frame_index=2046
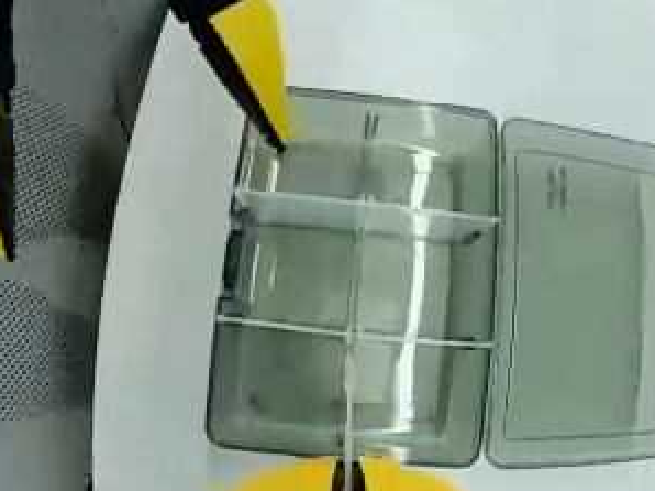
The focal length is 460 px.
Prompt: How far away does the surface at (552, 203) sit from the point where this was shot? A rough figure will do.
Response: 21 cm.

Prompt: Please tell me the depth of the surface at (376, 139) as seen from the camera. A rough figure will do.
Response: 25 cm.

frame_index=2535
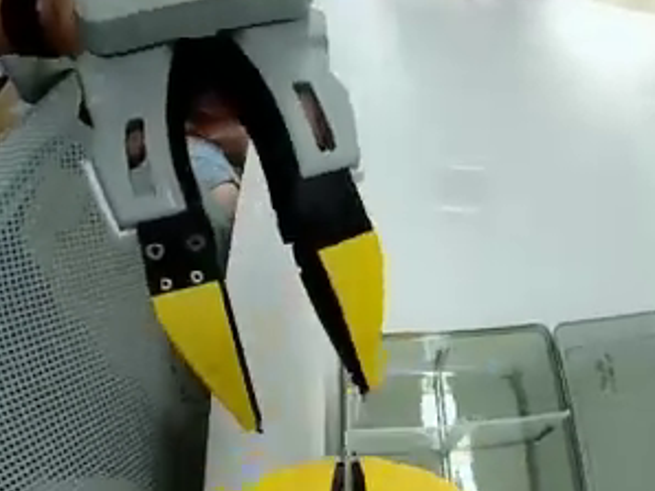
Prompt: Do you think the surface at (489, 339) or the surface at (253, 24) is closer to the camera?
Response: The surface at (253, 24).

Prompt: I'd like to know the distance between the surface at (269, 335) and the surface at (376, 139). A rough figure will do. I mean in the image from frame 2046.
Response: 12 cm.

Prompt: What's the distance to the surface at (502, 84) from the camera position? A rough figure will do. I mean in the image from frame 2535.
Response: 47 cm.

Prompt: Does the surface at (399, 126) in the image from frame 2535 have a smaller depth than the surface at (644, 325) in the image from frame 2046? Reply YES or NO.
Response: NO.

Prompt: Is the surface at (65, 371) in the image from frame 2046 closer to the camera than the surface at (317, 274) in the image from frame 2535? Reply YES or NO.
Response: NO.

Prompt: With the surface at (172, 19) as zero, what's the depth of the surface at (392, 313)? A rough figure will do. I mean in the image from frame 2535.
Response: 18 cm.

